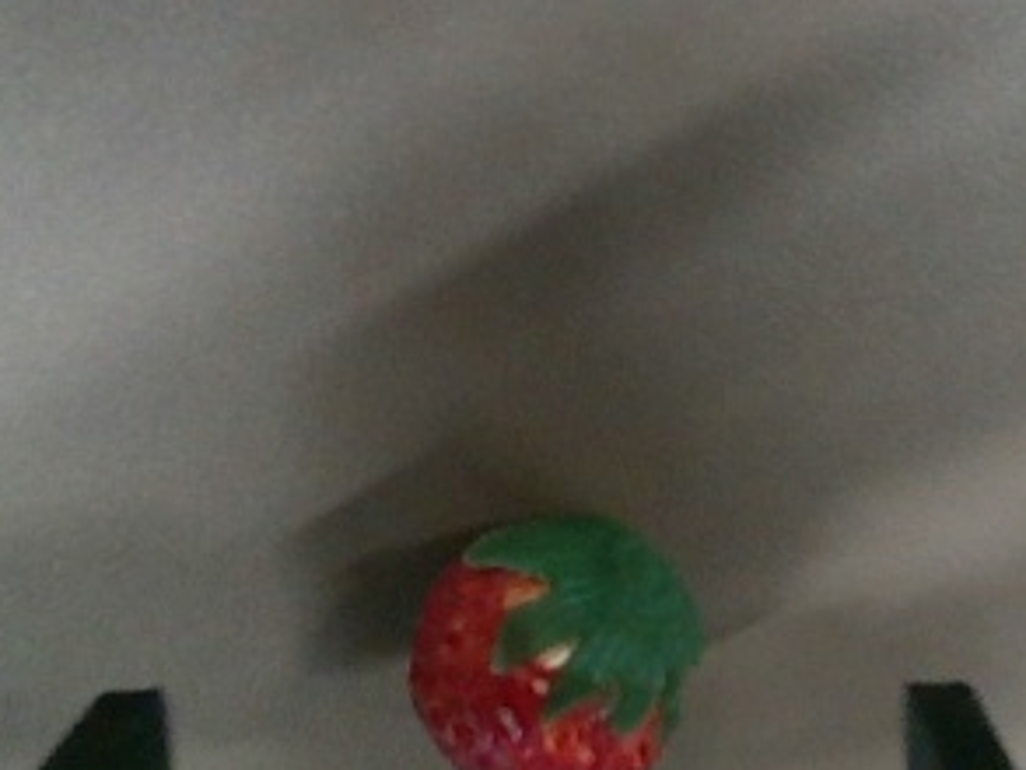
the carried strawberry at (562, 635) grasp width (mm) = 32
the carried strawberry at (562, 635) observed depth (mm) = 148
